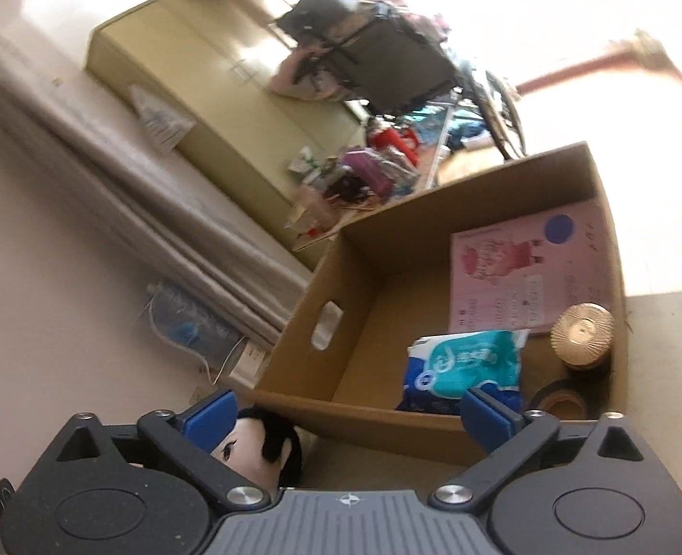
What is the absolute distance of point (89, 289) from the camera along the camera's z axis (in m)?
0.969

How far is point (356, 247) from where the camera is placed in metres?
0.504

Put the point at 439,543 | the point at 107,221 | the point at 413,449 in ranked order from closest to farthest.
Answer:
1. the point at 439,543
2. the point at 413,449
3. the point at 107,221

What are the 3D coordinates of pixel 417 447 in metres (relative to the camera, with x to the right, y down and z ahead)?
(0.064, 0.145, 0.275)

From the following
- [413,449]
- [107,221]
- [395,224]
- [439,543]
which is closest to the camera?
[439,543]

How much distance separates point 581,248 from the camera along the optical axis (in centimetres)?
27.8

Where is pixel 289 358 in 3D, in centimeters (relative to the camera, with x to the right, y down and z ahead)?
(-6.2, 9.7, 41.8)

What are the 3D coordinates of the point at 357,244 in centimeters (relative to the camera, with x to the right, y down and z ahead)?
(2.3, -4.6, 50.1)

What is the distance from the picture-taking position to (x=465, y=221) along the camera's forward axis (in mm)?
394

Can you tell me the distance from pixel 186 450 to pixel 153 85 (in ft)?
3.911

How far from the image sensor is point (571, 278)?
0.281 meters

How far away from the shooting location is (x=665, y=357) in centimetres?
20.0

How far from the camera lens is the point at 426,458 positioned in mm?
301

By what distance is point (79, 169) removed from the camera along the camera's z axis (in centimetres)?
77.8

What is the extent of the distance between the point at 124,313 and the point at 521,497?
1.259 m

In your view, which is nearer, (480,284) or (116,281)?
(480,284)

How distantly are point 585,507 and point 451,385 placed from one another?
0.243 metres

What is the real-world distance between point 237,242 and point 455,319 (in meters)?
0.817

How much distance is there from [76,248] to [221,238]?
1.767 feet

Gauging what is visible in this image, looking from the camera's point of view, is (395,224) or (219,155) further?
(219,155)

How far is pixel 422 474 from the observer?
0.979 ft

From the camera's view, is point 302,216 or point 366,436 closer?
point 366,436

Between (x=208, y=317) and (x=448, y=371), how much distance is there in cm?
99.0
